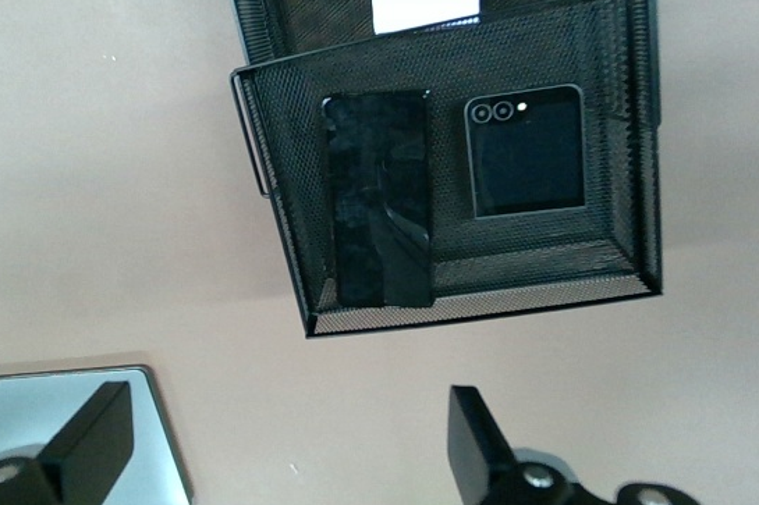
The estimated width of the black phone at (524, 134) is 6.9 cm.
